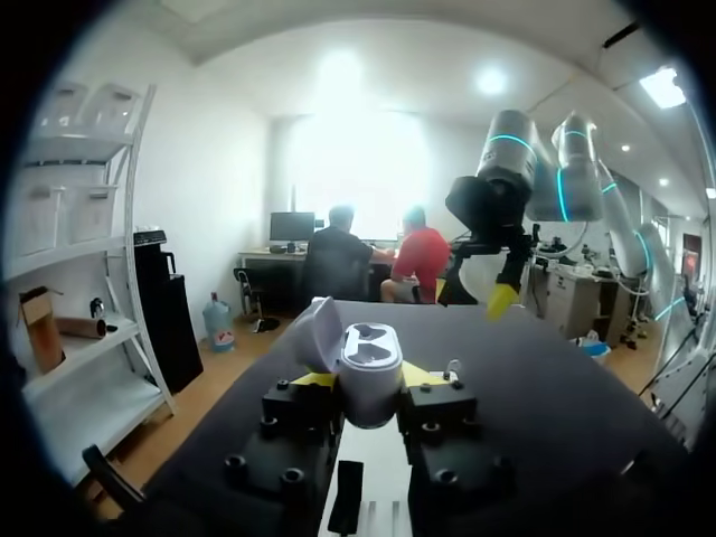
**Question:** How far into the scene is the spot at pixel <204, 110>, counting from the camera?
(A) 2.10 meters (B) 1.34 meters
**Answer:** B

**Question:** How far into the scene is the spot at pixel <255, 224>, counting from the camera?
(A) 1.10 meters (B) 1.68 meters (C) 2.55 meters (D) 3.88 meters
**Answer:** C

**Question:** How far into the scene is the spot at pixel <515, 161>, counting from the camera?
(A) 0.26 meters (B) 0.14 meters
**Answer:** A

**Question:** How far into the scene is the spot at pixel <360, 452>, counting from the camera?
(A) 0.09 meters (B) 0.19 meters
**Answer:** B

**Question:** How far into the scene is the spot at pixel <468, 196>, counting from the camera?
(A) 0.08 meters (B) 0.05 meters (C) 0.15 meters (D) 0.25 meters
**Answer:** D

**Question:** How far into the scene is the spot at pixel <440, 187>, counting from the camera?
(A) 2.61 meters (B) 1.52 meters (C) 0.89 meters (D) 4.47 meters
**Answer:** A

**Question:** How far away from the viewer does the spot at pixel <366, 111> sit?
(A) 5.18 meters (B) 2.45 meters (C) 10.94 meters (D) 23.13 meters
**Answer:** B

